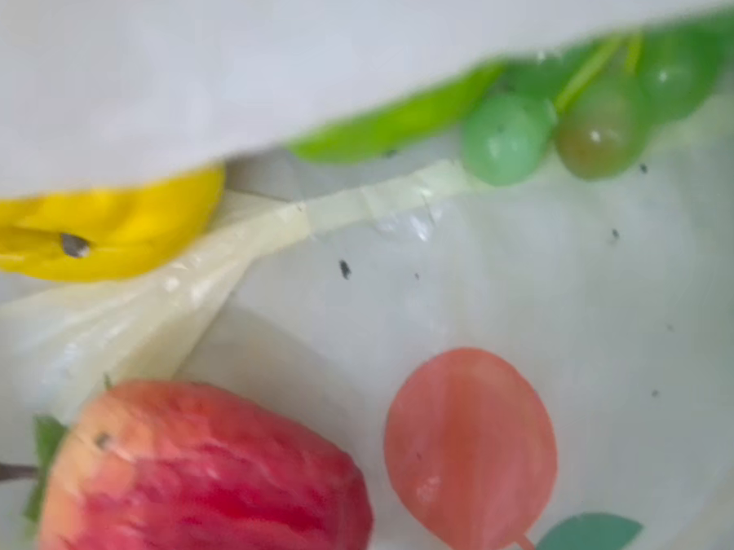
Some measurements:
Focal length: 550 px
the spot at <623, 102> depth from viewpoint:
11.7 centimetres.
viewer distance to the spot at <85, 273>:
13.5 centimetres.
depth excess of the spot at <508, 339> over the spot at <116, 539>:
2.5 centimetres.
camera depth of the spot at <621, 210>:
12.6 centimetres.
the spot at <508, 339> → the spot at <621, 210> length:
3.7 centimetres.
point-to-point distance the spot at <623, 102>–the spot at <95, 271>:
12.4 centimetres.
